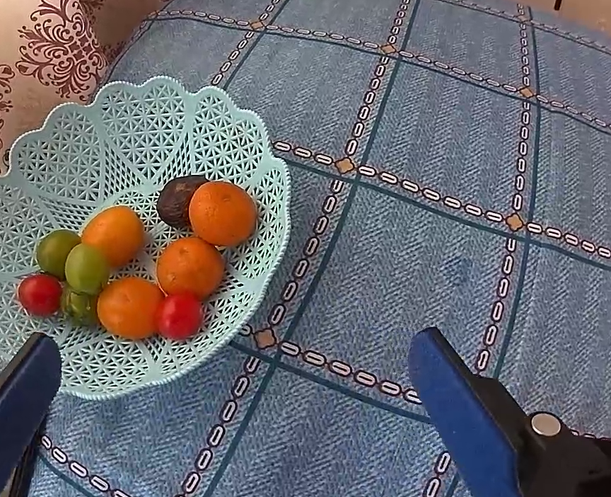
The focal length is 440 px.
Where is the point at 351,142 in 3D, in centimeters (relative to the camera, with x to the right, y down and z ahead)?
(3.4, -7.6, 30.9)

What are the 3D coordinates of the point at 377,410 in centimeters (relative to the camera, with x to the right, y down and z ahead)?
(4.3, 9.3, 23.7)

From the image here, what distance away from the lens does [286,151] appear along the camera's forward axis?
0.31 meters

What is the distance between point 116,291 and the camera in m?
0.24

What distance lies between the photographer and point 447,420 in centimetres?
9.7

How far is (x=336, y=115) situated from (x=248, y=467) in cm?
25.0

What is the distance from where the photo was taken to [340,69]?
0.34m

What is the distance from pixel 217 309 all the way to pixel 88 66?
287 mm

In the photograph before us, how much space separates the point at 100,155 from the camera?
0.29 meters

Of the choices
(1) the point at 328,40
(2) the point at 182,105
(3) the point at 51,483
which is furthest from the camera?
(1) the point at 328,40

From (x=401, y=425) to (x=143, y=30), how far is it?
42.2 centimetres

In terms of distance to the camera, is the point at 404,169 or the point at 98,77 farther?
the point at 98,77

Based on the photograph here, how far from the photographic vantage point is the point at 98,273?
229mm

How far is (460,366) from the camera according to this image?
96 millimetres

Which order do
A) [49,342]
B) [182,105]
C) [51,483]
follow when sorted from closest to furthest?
[49,342] → [51,483] → [182,105]

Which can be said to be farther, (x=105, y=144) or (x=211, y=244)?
(x=105, y=144)

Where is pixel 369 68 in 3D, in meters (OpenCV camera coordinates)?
(0.057, -0.147, 0.338)

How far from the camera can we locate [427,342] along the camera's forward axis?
11.0 cm

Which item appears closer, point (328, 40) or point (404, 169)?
point (404, 169)

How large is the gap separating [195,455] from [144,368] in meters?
0.06

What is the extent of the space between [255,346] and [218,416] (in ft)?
0.15

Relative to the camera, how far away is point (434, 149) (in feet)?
1.00

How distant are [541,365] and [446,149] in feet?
0.55
